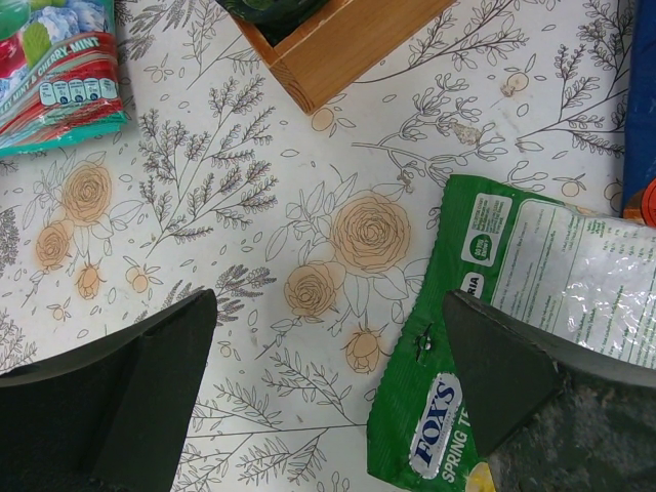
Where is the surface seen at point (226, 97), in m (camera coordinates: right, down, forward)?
(-0.060, -0.087, 0.227)

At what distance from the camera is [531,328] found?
0.102 meters

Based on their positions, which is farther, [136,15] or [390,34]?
[136,15]

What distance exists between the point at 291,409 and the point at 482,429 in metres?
0.109

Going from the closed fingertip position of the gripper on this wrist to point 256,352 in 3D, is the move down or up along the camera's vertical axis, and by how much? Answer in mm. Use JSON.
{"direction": "down", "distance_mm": 34}

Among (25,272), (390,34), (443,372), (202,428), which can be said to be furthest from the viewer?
(25,272)

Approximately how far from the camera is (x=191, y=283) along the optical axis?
0.222 metres

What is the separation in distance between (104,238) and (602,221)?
25.6 centimetres

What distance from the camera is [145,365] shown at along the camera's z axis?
94 millimetres

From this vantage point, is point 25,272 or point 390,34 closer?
point 390,34

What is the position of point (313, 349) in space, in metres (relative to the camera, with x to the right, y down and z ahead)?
(-0.009, 0.049, 0.198)

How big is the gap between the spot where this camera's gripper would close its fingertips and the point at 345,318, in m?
0.048

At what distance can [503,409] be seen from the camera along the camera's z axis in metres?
0.099

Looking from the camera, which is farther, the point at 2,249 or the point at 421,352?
the point at 2,249

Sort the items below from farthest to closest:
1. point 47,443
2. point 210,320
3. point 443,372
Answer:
point 443,372
point 210,320
point 47,443

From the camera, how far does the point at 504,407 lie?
98 mm

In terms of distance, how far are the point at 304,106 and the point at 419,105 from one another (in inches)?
2.24

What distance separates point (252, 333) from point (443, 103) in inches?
5.86

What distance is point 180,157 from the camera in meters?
0.232

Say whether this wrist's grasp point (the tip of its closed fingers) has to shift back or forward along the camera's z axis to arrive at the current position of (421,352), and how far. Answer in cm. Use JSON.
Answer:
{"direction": "forward", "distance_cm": 2.6}

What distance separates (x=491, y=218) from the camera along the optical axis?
0.163 metres

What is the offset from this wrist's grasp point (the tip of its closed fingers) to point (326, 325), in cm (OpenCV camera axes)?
(-0.2, 1.8, 4.8)

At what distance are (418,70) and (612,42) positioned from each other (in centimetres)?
8.3

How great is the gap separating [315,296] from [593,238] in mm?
121

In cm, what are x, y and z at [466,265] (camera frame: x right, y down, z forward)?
(5.7, 0.6, 16.8)

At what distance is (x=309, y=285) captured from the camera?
0.202m

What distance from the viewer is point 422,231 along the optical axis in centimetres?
18.9
